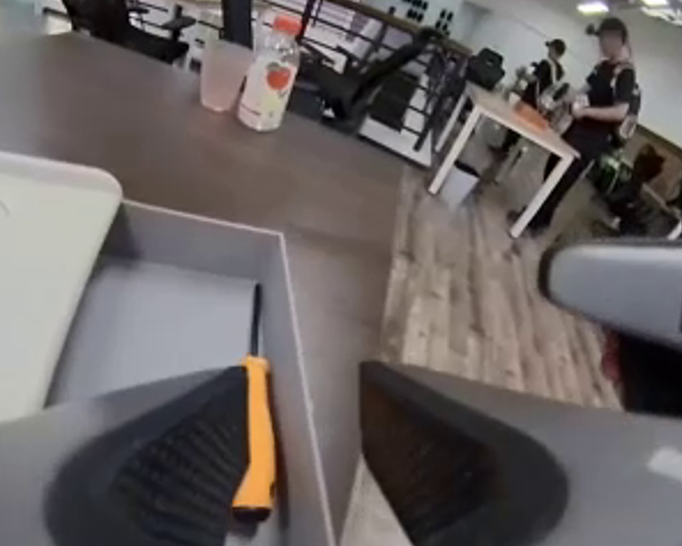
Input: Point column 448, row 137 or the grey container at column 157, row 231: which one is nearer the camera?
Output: Should be the grey container at column 157, row 231.
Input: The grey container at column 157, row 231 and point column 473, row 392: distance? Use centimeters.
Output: Close to 21.3 cm.
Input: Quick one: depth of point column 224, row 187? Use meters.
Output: It's roughly 0.348 m from the lens.
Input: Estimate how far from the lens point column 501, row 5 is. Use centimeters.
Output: It's roughly 312.9 cm from the lens.
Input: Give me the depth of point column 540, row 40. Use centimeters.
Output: 333.7 cm.
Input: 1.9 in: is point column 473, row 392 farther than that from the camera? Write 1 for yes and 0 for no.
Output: 1
